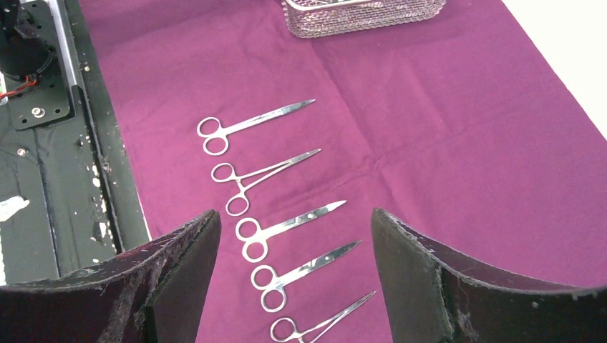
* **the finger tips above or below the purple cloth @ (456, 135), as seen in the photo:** Below.
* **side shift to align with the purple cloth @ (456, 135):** Right: 0.210 m.
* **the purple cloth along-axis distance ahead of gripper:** 0.226 m.
